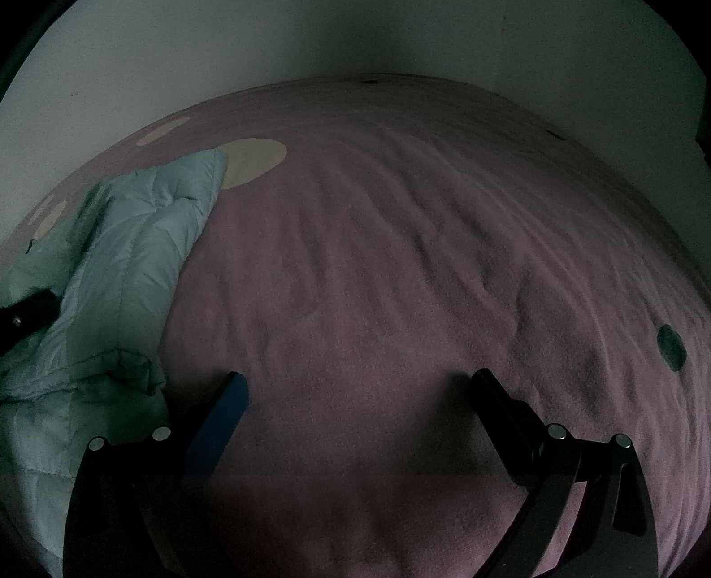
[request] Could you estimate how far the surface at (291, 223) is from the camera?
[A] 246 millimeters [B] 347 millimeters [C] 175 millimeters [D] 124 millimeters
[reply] C
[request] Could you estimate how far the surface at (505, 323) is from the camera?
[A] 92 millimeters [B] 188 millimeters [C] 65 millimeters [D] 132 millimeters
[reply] D
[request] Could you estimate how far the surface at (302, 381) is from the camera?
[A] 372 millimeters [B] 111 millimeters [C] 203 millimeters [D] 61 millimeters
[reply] B
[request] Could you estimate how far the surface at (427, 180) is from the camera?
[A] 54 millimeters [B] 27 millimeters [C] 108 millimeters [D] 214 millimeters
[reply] D
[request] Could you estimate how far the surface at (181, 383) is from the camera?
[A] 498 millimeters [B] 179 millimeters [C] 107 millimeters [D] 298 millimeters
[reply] C
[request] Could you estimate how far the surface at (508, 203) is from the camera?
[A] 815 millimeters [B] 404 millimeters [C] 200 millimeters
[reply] C
